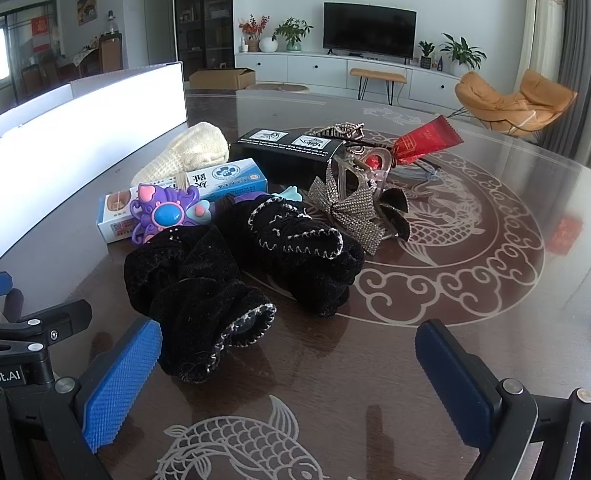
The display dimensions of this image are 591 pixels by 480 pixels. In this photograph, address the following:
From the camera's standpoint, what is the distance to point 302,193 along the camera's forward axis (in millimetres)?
273

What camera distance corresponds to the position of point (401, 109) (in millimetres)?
542

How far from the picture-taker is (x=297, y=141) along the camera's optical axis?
11.15 inches

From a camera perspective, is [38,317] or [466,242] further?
[466,242]

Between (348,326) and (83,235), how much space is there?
23.1 centimetres

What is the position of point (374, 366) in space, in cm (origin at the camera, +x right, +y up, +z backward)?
(4.2, -6.6, -14.6)

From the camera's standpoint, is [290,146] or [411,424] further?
[290,146]

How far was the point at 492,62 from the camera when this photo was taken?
2.057m

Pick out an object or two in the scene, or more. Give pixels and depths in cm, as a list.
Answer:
- counter [503, 303]: 17.4 cm

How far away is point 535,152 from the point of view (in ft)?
1.459

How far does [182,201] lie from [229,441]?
15.7 centimetres

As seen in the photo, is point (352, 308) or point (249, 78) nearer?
point (352, 308)

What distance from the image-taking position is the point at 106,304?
16.8 centimetres

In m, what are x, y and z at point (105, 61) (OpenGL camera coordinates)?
(-2.613, 2.459, -3.035)

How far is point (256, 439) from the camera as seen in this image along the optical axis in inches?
4.53

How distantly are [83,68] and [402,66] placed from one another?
4.037 metres

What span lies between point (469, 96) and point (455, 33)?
113.4 centimetres

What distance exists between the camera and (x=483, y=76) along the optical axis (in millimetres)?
2172
